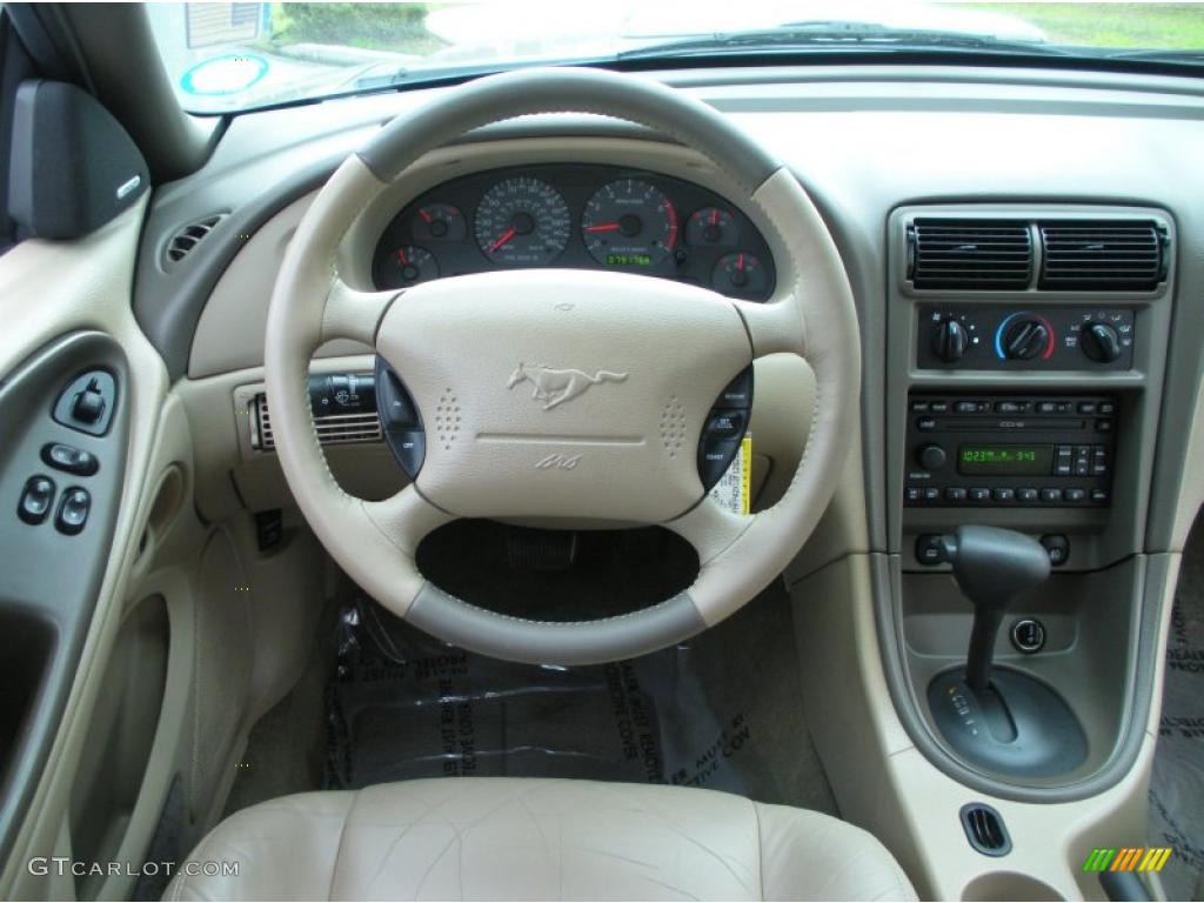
Determine the physical width of the center console. I need it in meters. Just the number.
0.22

Which is at less depth: the yellow warning tag or the car radio?
yellow warning tag

What would a ruler say the car radio is, lengthwise? I need it in meters. Just the number.
0.18

Estimate the steering wheel's real width, not how big it looks in the image. I need it in meters. Just the number.
0.40

Can you measure the center console near (1021, 469) to the car radio near (1009, 449)? I need it in meters. Just the number.
0.02

Tell me the distance between the camera and the center console. I need it in meters. Just the number.
1.38

